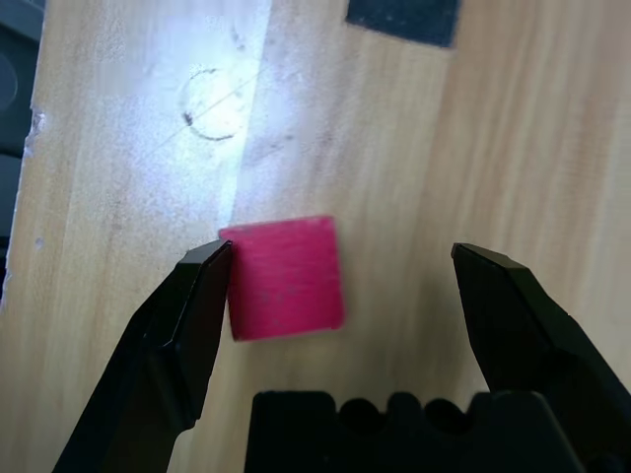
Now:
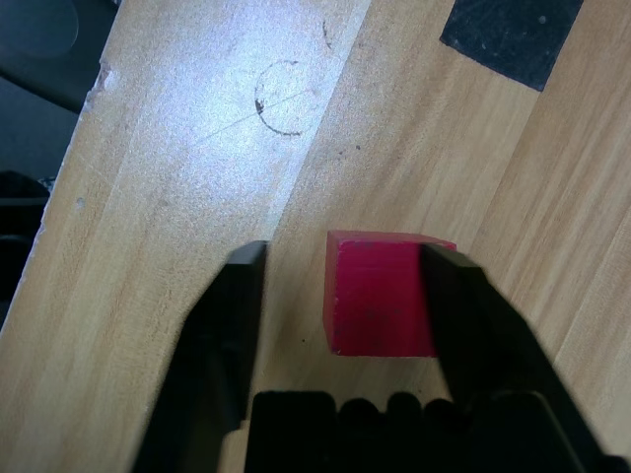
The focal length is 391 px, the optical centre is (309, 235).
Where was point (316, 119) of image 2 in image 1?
[245, 119]
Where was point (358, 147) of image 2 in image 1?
[290, 137]
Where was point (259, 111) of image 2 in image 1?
[189, 123]
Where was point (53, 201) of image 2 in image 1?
[14, 247]
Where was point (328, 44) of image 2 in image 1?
[241, 47]
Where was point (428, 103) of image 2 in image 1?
[347, 83]
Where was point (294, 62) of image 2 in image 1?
[212, 70]
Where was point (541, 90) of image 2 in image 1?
[452, 48]
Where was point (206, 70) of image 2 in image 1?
[132, 95]
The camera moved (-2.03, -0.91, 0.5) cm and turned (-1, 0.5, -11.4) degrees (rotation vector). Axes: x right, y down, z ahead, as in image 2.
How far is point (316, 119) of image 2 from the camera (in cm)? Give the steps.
In image 1: (245, 119)
Lens distortion: small
Corrected for the turn = (245, 119) rotated by (1, -0.5, 11.4) degrees = (266, 101)
Shift in x = 266 − 316 = -50 px
Pixels from centre = 266 − 309 = -43 px
Depth = (focal length × move right − pixels from centre × move ahead) ÷ shift = (391 × (-2.03) − (-43) × 0.5) ÷ (-50) = (-793.73 − (-21.5)) ÷ (-50) = -772.23 ÷ (-50) = 15.4 cm
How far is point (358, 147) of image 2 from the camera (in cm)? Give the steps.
In image 1: (290, 137)
Lens distortion: small
Corrected for the turn = (290, 137) rotated by (1, -0.5, 11.4) degrees = (307, 128)
Shift in x = 307 − 358 = -51 px
Pixels from centre = 307 − 309 = -2 px
Depth = (focal length × move right − pixels from centre × move ahead) ÷ shift = (391 × (-2.03) − (-2) × 0.5) ÷ (-51) = (-793.73 − (-1)) ÷ (-51) = -792.73 ÷ (-51) = 15.5 cm
